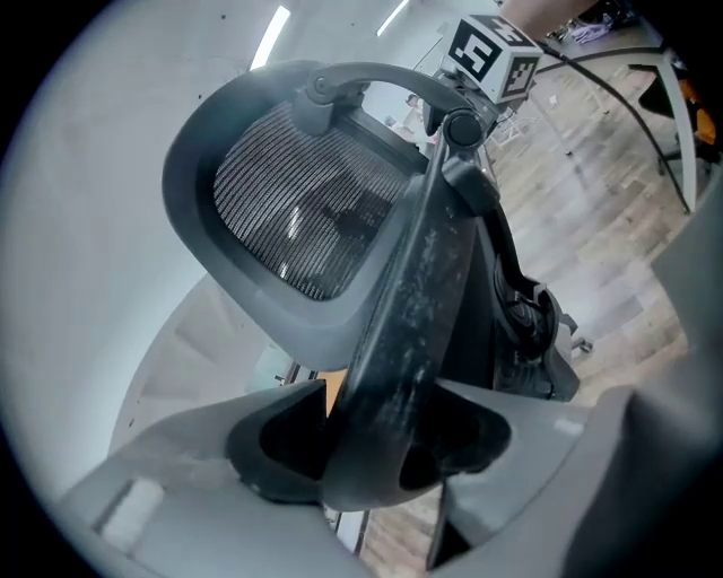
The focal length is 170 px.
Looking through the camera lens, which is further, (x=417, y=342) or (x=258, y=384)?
(x=258, y=384)

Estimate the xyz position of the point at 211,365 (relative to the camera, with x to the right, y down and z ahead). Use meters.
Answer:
(-4.482, 2.183, 3.766)

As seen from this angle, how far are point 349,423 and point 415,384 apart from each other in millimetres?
44

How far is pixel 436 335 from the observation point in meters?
0.097

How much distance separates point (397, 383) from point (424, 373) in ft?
0.057

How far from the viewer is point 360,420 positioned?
8.2 cm

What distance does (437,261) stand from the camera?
0.102 metres

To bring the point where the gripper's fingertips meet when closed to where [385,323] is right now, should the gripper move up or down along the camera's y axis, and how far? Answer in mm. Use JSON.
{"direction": "up", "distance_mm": 35}

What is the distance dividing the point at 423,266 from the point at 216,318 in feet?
17.987

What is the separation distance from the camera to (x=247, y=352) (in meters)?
4.701

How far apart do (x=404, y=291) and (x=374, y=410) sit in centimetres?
7.0

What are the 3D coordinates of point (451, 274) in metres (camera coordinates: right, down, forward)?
(0.056, -0.010, 0.102)

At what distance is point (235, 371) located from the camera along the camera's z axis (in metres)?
4.263

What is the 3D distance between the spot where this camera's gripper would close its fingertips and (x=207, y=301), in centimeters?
485.5

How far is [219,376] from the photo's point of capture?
12.682 feet

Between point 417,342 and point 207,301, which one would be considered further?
point 207,301

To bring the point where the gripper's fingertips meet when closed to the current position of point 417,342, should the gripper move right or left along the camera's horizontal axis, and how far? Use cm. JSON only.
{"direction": "right", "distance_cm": 2.3}

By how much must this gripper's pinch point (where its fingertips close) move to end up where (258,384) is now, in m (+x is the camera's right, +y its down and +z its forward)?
(-3.520, 3.036, 4.562)

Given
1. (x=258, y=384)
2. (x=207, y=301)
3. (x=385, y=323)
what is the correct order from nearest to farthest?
(x=385, y=323) → (x=207, y=301) → (x=258, y=384)

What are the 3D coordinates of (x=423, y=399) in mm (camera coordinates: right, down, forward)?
(34, 64, 87)

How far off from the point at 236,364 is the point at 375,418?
20.536 ft

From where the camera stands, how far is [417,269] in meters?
0.099

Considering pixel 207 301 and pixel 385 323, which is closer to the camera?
pixel 385 323

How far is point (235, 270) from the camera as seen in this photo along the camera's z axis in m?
0.151

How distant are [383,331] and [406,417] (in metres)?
0.054

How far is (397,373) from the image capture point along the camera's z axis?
0.297 feet

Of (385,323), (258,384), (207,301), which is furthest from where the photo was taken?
(258,384)
